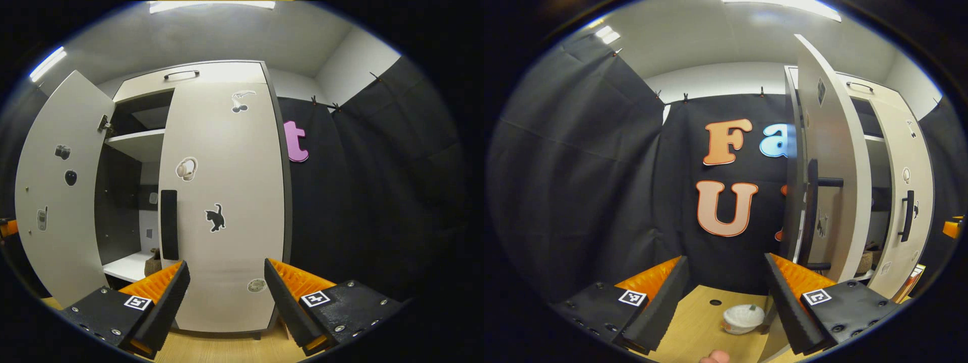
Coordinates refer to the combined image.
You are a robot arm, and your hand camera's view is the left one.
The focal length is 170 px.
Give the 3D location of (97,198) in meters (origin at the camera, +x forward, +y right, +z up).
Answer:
(0.320, -0.409, -0.051)

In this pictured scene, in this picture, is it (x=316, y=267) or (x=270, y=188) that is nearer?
(x=270, y=188)

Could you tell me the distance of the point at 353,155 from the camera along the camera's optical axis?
79.7cm

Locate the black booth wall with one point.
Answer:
(353, 201)

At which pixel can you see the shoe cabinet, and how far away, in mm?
(222, 75), 393 mm

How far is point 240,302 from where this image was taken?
270mm

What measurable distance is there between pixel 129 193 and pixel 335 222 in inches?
39.94

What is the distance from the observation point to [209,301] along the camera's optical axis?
264 millimetres

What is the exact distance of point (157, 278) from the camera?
9.5 cm

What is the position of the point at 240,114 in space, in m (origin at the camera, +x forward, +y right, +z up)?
(0.353, 0.000, 0.180)

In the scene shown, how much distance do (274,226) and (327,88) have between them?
208.8 centimetres

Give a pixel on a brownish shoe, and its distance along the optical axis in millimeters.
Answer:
(153,263), 315 millimeters

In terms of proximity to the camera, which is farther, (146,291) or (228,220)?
(228,220)

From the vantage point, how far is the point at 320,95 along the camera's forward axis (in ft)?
5.124

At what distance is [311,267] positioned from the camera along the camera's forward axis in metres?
0.703

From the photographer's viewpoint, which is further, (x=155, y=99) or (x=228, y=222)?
(x=155, y=99)

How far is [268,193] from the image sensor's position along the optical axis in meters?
0.318

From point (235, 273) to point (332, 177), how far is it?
2.612 ft

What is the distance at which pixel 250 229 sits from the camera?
30.2 cm

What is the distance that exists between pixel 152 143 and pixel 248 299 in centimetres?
55.1

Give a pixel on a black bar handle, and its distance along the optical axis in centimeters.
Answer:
[169, 224], 26.5 centimeters
